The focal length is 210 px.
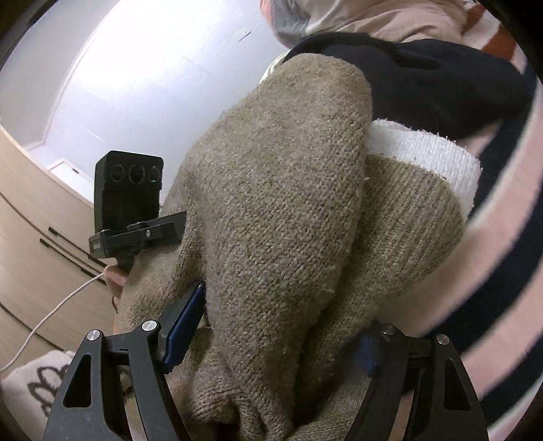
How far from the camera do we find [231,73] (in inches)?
62.27

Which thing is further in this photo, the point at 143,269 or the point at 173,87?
the point at 173,87

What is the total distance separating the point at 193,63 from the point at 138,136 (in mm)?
948

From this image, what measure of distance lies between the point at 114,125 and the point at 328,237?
250.0cm

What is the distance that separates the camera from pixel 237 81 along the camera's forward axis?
1648 millimetres

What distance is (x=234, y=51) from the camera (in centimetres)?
144.8

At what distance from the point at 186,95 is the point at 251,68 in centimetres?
69.2

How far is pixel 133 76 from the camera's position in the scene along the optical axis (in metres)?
1.336

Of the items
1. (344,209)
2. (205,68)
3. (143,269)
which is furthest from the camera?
(205,68)

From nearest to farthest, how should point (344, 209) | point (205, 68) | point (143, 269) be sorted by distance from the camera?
point (344, 209)
point (143, 269)
point (205, 68)

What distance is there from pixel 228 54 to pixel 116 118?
1.327 m

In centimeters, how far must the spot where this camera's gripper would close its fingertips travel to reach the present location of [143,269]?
9.4

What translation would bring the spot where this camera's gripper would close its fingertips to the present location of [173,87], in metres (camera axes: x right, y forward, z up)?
(-0.907, 1.412, 1.438)

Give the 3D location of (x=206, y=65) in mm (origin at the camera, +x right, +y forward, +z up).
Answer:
(-573, 1487, 1580)

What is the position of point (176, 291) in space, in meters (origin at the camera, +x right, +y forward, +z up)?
(-0.051, 0.108, -0.035)

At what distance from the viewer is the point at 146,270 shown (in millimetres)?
133

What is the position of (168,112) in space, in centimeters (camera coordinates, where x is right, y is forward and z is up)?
(-98.2, 168.2, 118.2)

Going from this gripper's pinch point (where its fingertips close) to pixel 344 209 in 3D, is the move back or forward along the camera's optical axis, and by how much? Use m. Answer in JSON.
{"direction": "back", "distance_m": 0.063}

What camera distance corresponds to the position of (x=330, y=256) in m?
0.066

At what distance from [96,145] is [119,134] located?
356 mm

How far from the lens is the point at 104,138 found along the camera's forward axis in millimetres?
1611

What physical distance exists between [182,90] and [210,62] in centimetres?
39.7

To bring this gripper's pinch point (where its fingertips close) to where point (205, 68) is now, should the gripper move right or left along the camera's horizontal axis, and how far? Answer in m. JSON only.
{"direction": "left", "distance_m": 0.588}

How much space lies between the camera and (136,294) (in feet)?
0.413

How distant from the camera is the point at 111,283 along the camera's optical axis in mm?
167
